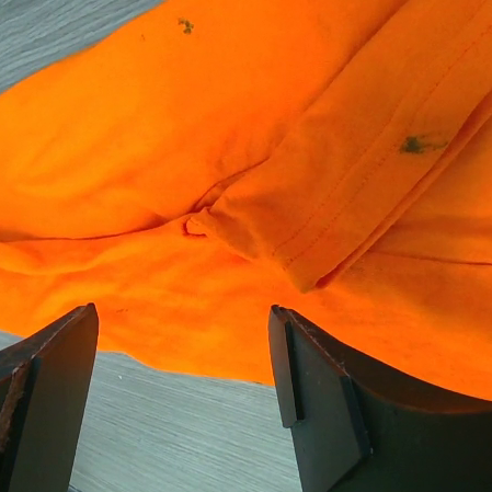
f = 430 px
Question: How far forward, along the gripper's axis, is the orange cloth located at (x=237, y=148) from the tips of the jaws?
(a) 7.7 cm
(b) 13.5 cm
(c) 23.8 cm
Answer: (a) 7.7 cm

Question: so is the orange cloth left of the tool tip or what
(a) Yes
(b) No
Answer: (b) No

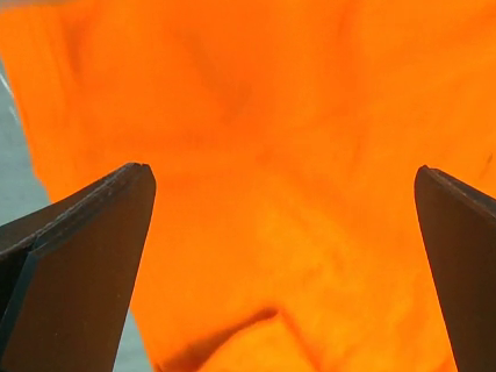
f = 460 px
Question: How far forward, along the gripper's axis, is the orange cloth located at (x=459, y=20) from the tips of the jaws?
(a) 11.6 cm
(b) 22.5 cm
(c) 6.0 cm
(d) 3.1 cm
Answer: (a) 11.6 cm

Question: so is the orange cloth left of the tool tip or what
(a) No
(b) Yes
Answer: (a) No

